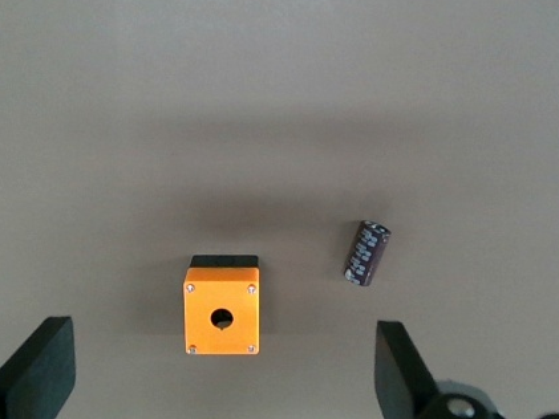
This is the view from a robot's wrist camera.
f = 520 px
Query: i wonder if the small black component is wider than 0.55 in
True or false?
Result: True
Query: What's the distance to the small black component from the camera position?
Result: Approximately 20.6 in
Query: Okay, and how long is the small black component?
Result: Approximately 2.6 in
